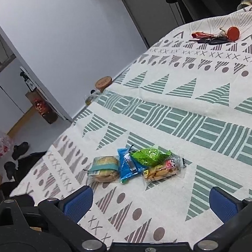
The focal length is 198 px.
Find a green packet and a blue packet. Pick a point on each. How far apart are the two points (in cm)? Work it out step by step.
Green packet: at (149, 156), depth ≈ 28.5 cm
Blue packet: at (127, 168), depth ≈ 30.7 cm
Offset across the image ≈ 4.0 cm
Depth offset = 30.7 − 28.5 = 2.2 cm
Straight-line distance = √(offset across the image² + depth offset²) = √(4.0² + 2.2²) = 4.6 cm
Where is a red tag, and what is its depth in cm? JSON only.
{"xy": [233, 33], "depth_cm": 43.8}
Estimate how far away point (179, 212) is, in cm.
22.9
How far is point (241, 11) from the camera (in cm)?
47.2
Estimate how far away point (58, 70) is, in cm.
123.3
